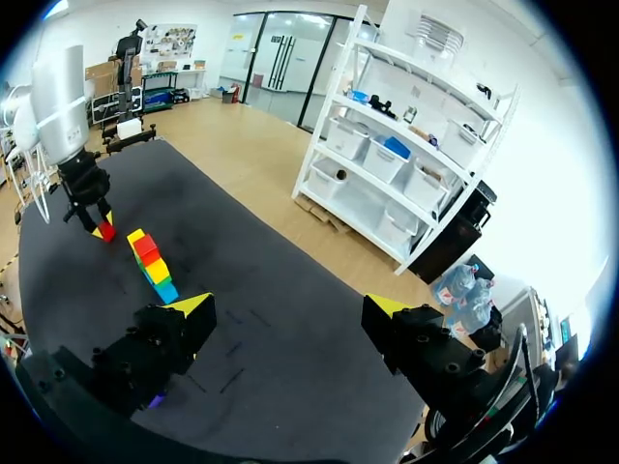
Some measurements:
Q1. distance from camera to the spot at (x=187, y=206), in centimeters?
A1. Estimated at 45.3 cm.

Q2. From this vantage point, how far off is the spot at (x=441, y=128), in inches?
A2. 46.4 in, roughly.

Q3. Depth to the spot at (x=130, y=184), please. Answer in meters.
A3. Its depth is about 0.438 m.

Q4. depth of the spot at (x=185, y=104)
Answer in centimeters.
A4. Looks like 298.2 cm.

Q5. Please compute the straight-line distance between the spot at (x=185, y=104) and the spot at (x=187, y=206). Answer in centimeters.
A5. 384.8 cm

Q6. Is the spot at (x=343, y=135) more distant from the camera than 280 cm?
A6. no

